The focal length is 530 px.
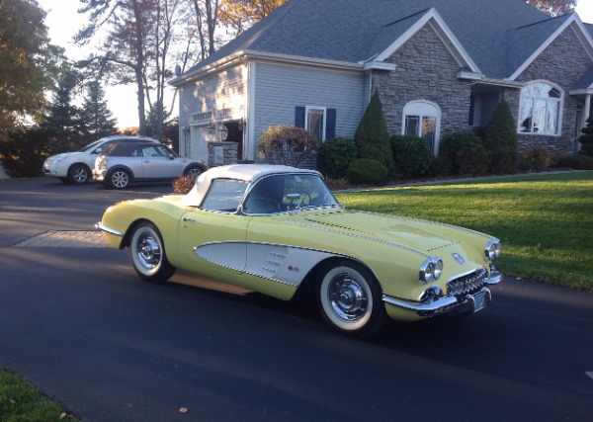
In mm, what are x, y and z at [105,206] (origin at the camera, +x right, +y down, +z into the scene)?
(-4664, -121, 13031)

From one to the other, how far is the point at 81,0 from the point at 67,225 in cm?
3221

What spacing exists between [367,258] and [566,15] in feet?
74.9

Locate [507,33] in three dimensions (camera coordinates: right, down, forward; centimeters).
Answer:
(963, -812, 2438)

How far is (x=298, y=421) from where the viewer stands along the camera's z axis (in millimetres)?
3264

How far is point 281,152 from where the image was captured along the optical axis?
16969 millimetres

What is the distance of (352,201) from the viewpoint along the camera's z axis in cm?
1213

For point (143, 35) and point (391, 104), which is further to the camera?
point (143, 35)

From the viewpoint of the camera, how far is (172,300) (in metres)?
5.62

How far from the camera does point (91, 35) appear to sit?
124ft

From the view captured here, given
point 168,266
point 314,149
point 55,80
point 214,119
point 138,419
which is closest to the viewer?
point 138,419

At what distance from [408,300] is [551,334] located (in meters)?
1.68

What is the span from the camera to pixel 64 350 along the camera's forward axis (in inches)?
167

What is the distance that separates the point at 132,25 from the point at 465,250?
37.3 m

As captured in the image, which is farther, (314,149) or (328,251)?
(314,149)

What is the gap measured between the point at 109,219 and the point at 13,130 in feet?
82.8

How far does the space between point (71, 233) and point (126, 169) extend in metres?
8.55

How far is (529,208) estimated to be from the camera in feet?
32.7

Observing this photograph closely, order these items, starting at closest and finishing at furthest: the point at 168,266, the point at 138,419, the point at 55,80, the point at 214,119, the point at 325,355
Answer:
1. the point at 138,419
2. the point at 325,355
3. the point at 168,266
4. the point at 214,119
5. the point at 55,80

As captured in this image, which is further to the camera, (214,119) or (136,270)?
(214,119)

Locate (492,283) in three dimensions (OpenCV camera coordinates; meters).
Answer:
(1.83, 0.67, 4.98)

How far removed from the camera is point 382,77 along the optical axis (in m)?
18.8

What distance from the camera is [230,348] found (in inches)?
172
